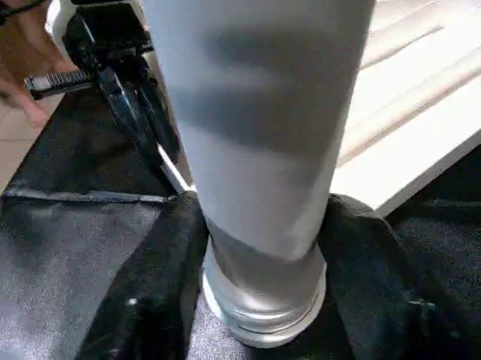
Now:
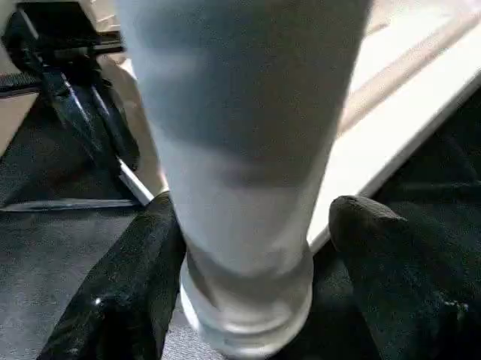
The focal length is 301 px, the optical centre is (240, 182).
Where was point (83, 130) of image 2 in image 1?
[126, 120]
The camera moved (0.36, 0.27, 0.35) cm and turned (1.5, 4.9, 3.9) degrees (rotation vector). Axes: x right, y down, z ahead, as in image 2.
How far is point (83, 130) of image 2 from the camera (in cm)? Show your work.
In image 1: (126, 120)
Lens distortion: small
Without the rotation = (126, 120) rotated by (-1.5, -4.9, -3.9) degrees = (92, 135)
Parallax in x = 92 − 83 = 9 px, too small to triangulate
Depth by eye ≈ 17.6 cm
